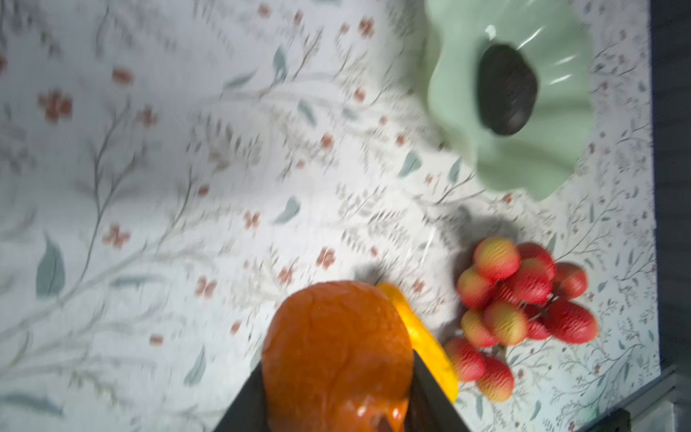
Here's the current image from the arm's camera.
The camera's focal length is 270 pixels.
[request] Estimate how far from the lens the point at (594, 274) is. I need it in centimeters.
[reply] 42 centimeters
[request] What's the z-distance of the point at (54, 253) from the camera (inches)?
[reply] 6 inches
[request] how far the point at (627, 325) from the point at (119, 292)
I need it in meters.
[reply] 0.69 meters
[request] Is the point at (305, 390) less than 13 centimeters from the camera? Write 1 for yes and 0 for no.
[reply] 1
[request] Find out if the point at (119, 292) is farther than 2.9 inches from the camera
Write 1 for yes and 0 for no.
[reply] 1
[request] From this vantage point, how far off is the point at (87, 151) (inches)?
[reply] 6 inches
